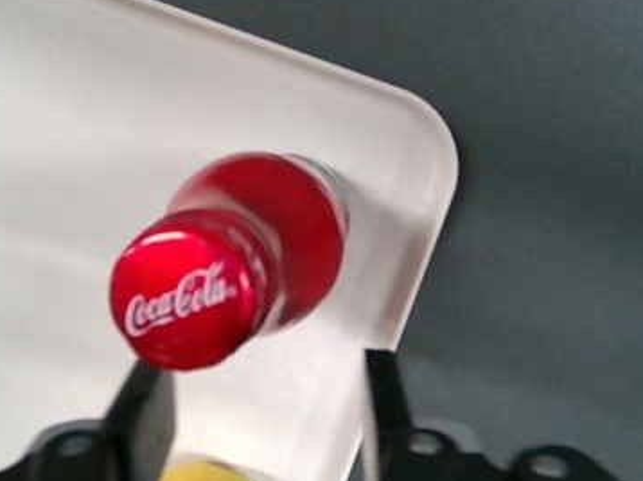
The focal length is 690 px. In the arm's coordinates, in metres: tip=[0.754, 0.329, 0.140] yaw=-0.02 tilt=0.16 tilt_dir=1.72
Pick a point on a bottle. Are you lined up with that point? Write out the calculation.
Bottle: at (243, 255)
Where the gripper would land: (291, 280)
Gap right in the picture ≈ 0.001 m
Gap up in the picture ≈ 0.033 m
Picture right, in the arm's axes = (cos(yaw), sin(yaw)) = (cos(-0.02), sin(-0.02)) = (1.000, -0.020)
Picture up, in the arm's axes = (-sin(yaw), cos(yaw)) = (0.020, 1.000)
Move = gap right × picture right + gap up × picture up = 0.001 × (1.000, -0.020) + 0.033 × (0.020, 1.000) = (0.002, 0.033) m
New position = tip + move = (0.754, 0.329) + (0.002, 0.033) = (0.756, 0.362) m
Distance to move = √(0.002² + 0.033²) = 0.033 m
Lined up (within 0.02 m)? 0.033 ≥ 0.02, so no
